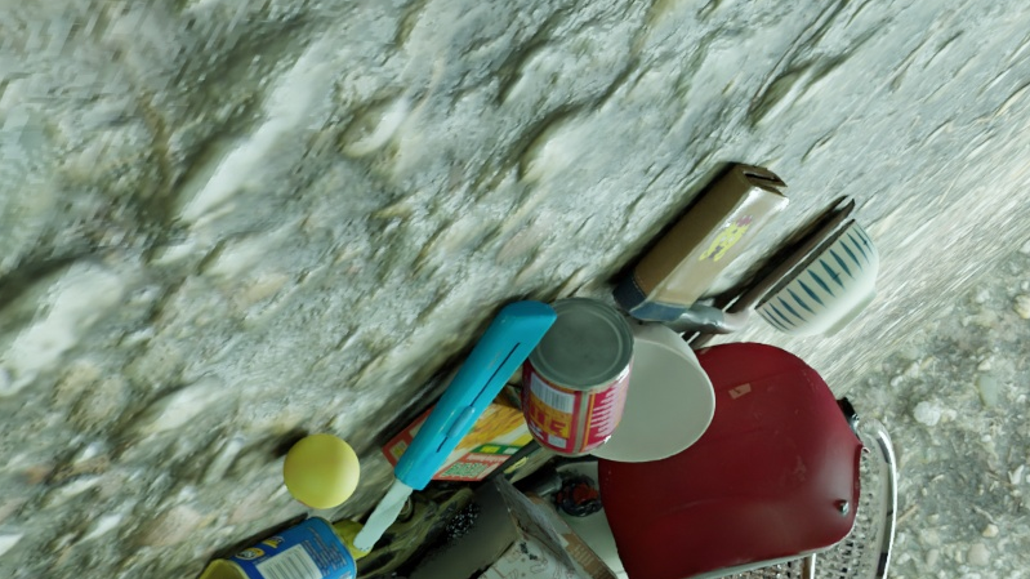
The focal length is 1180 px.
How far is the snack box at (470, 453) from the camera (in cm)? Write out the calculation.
Edge pixels: (386, 460), (525, 420)
Physical size parallel to the image plane ≈ 9.8 cm
Size in pixels = √((525 - 386)² + (460 - 420)²) = 145 px
Distance from the camera = focal length · physical size / size in pixels = 1180 · 9.8 / 145 = 79.8 cm
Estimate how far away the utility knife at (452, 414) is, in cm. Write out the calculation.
Edge pixels: (537, 301), (354, 553)
Physical size parallel to the image plane ≈ 18.5 cm
Size in pixels = √((537 - 354)² + (553 - 301)²) = 311 px
Distance from the camera = focal length · physical size / size in pixels = 1180 · 18.5 / 311 = 70.2 cm
